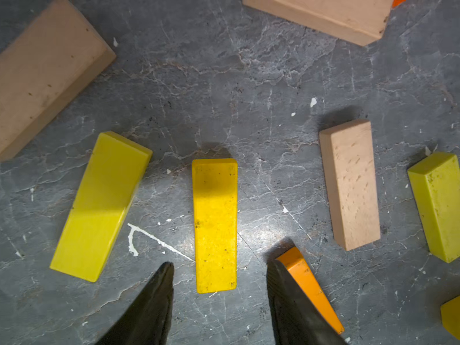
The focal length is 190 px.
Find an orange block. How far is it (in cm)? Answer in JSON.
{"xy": [293, 260], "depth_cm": 14.5}
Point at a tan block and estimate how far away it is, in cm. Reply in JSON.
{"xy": [345, 141], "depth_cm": 12.8}
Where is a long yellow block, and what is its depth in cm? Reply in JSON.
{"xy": [435, 175], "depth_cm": 14.5}
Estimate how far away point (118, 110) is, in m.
0.121
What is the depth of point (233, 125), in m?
0.131
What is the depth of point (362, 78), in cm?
13.6
